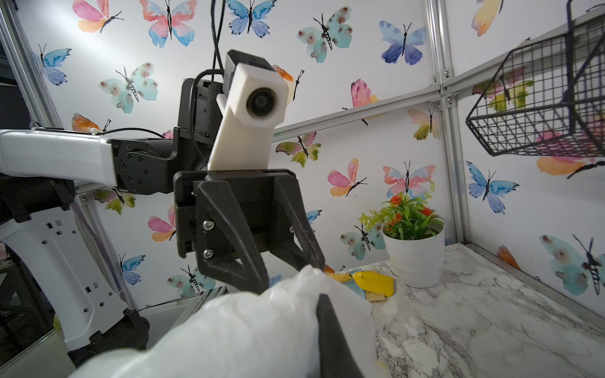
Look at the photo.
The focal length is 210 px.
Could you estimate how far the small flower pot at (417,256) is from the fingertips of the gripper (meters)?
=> 0.414 meters.
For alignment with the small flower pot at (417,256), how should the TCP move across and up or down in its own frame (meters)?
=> Right: 0.227 meters; down: 0.221 meters.
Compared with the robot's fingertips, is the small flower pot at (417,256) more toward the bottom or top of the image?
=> Top.
